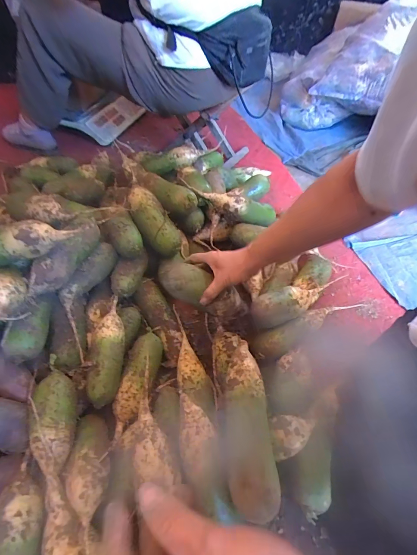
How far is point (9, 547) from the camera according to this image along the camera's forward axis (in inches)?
14.34

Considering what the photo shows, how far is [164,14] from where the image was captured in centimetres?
64.9

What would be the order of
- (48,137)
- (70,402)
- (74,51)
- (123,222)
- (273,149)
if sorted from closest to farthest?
1. (70,402)
2. (123,222)
3. (74,51)
4. (48,137)
5. (273,149)

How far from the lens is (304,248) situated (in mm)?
442

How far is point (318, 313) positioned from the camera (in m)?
0.658

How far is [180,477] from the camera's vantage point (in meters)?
0.426

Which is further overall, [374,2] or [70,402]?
[374,2]

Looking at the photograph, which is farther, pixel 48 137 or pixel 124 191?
pixel 48 137

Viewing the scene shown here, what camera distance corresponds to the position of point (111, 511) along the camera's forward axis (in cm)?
42.4

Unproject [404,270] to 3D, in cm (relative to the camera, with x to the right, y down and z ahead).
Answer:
(52.5, -1.8, 81.5)

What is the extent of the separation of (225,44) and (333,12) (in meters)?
1.563

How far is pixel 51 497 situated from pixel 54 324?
10.82 inches

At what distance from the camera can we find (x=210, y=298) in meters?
0.510

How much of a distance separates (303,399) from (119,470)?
315mm

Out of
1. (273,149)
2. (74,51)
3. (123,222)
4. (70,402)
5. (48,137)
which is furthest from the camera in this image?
(273,149)

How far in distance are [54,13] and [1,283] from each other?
0.670 meters

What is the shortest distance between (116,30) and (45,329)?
26.76 inches

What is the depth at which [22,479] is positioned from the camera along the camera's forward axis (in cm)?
42.9

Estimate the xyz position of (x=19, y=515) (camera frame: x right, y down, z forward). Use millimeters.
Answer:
(-243, 306, 390)

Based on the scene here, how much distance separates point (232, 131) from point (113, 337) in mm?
979

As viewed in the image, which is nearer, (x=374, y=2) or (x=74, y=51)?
(x=74, y=51)

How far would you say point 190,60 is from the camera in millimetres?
699

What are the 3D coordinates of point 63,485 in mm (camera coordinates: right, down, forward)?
(-199, 287, 419)
